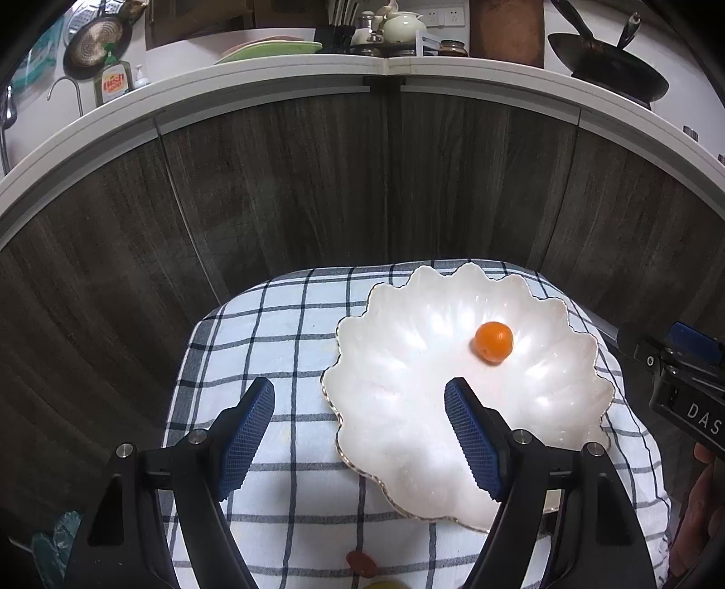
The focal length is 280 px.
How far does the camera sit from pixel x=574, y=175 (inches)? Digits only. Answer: 11.9
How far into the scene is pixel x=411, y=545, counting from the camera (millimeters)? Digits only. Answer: 169
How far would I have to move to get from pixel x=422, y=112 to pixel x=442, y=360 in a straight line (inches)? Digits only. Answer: 18.1
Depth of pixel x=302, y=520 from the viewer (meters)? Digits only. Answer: 0.188
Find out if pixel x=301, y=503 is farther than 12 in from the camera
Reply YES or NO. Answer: NO.
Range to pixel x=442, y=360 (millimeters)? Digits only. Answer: 299
